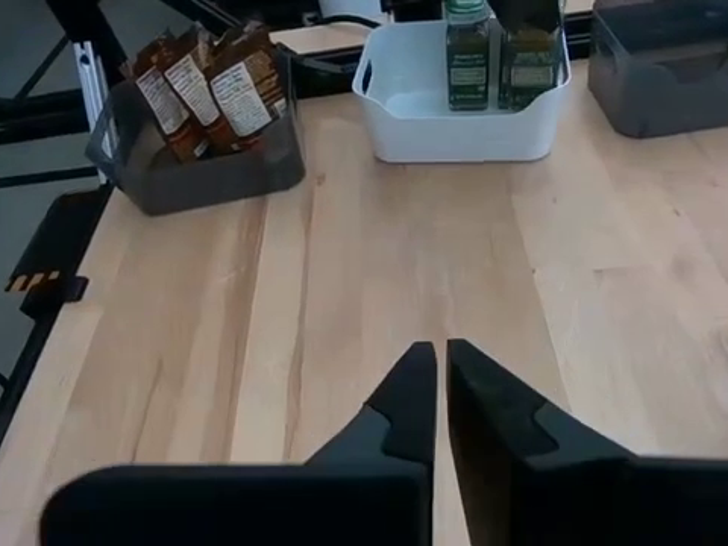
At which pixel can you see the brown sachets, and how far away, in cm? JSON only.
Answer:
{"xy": [207, 94], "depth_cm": 48.9}

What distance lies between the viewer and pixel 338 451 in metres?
0.061

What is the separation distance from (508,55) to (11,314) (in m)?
1.788

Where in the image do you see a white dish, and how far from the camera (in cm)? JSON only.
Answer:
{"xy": [402, 129], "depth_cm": 44.9}

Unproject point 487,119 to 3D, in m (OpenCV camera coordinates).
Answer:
(0.109, -0.136, 0.426)

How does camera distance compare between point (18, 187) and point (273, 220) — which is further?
point (18, 187)

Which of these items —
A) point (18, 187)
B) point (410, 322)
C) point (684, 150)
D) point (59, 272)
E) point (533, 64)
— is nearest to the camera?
point (410, 322)

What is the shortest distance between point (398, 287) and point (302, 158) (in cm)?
18.9

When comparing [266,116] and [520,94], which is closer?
[520,94]

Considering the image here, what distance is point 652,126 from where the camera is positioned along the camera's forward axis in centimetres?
45.1

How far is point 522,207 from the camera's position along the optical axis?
438 mm

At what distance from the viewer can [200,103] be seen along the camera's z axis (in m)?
0.491

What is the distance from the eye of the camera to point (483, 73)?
48.4 cm

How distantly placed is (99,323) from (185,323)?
0.083 metres

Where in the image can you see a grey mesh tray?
[273, 160]

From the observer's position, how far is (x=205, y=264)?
461mm

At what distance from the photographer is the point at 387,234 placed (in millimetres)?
445

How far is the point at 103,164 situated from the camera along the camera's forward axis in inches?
18.77

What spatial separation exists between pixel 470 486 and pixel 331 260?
36.7cm

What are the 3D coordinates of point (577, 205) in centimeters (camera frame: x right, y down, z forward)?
(19.1, -6.0, 42.8)
